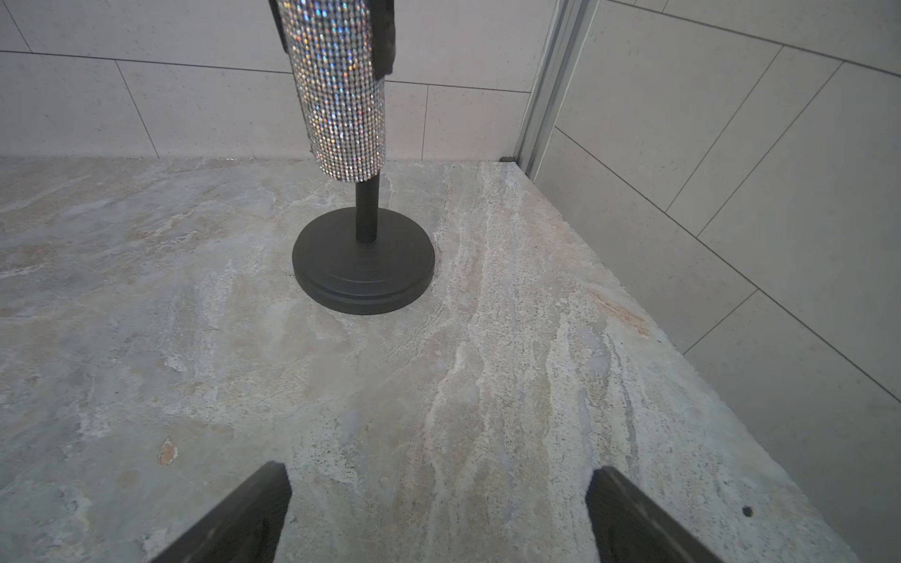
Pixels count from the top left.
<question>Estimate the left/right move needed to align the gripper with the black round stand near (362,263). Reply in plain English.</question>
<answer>I'd say 6.1 cm to the left.</answer>
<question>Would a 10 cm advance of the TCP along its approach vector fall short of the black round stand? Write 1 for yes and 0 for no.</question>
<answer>1</answer>
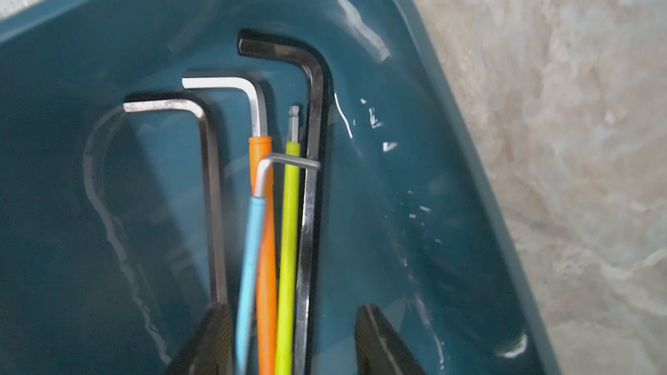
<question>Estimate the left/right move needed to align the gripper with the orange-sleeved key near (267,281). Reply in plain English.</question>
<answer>I'd say 1.4 cm to the left.</answer>
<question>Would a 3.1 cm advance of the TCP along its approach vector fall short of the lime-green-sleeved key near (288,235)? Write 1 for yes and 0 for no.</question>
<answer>1</answer>
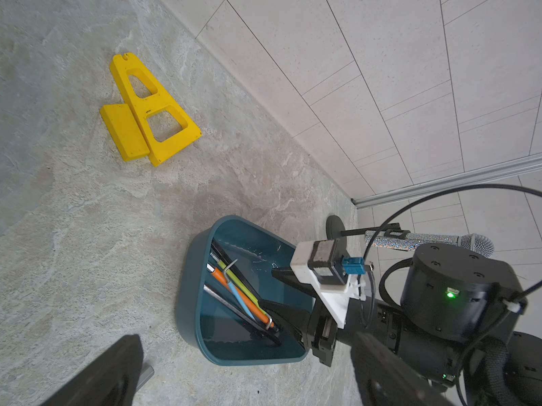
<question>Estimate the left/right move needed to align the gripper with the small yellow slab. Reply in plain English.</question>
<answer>I'd say 14.5 cm to the left.</answer>
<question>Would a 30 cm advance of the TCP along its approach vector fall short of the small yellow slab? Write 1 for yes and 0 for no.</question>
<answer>0</answer>
